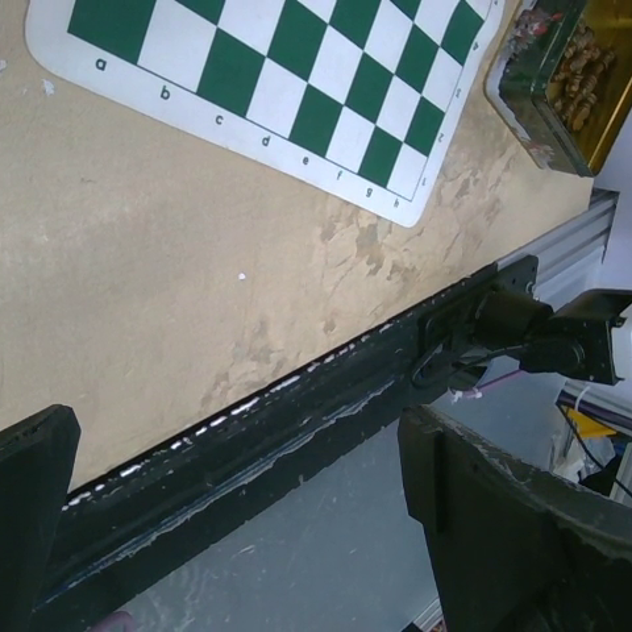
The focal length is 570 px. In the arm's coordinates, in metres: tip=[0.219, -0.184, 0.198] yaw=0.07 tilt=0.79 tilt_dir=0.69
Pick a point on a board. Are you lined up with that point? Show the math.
Board: pixel (321, 84)
Spot straight below the gripper: (16, 255)
Offset right in the image ≈ 0.201 m
Offset up in the image ≈ 0.079 m
Image right, in the arm's axes = (cos(yaw), sin(yaw)) = (cos(0.07), sin(0.07)) = (0.998, 0.070)
Image up, in the arm's axes = (-sin(yaw), cos(yaw)) = (-0.070, 0.998)
Move = offset right × image right + offset up × image up = 0.201 × (0.998, 0.070) + 0.079 × (-0.070, 0.998) = (0.195, 0.093) m
Goal = tip + move = (0.219, -0.184) + (0.195, 0.093) = (0.414, -0.091) m
Length of the move = √(0.195² + 0.093²) = 0.216 m
Lined up (within 0.02 m)? 0.216 ≥ 0.02, so no
